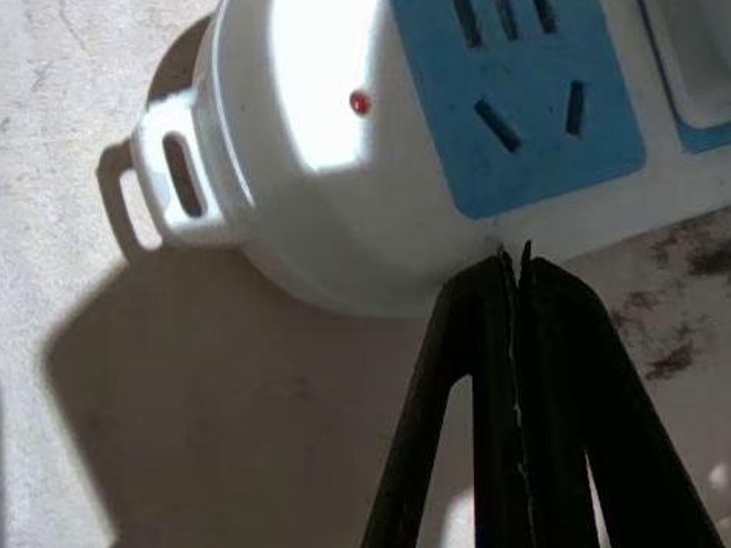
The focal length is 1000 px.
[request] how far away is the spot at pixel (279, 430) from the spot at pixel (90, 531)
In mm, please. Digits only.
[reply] 30
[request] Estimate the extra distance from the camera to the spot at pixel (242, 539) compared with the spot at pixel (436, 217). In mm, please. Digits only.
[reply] 22
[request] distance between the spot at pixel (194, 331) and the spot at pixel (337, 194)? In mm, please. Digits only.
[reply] 39
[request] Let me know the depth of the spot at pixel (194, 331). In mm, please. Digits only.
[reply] 144
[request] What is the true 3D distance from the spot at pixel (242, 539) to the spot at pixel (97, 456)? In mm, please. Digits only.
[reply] 24
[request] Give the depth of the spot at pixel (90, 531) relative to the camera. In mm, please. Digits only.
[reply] 134
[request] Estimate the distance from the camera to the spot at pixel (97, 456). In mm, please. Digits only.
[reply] 136
